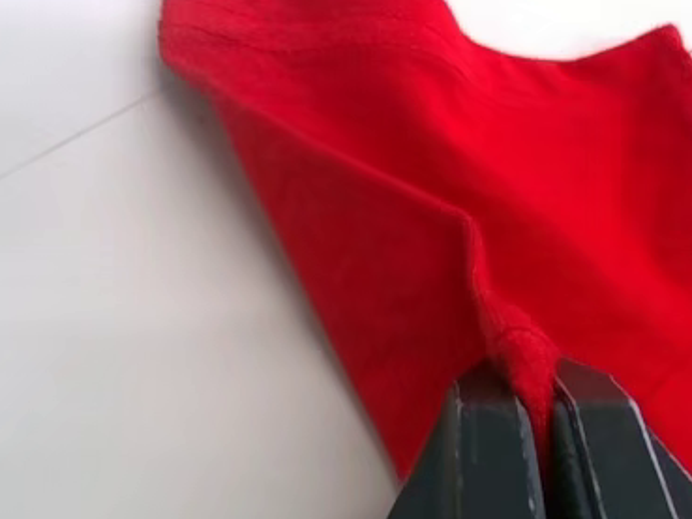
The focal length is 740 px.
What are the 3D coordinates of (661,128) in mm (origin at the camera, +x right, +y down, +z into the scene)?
(62, -26, 141)

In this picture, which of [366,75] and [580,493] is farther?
[366,75]

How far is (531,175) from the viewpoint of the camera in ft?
0.423

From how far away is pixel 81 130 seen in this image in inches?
5.77

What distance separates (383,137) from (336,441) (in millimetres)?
53

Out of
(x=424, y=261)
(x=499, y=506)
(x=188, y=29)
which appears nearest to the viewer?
(x=499, y=506)

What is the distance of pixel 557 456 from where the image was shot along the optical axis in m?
0.066

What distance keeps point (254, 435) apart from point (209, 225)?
1.62 inches

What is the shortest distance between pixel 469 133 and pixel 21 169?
7.9 centimetres

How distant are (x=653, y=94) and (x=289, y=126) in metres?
0.074

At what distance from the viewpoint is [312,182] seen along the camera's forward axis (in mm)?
121

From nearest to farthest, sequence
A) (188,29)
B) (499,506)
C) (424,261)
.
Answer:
(499,506) < (424,261) < (188,29)

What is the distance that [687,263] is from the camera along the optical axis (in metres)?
0.121

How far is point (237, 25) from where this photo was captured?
0.495 ft

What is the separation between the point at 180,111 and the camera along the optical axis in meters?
0.149

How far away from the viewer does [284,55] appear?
14.5cm

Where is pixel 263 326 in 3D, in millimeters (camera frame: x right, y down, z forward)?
(-13, 11, 120)

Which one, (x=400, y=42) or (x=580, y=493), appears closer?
(x=580, y=493)

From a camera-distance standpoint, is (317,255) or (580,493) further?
(317,255)

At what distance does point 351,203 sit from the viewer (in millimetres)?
116

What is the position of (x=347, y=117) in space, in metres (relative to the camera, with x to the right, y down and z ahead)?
(0.001, -0.025, 0.134)

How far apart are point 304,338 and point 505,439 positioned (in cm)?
6.0

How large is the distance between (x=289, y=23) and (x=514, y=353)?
95 mm
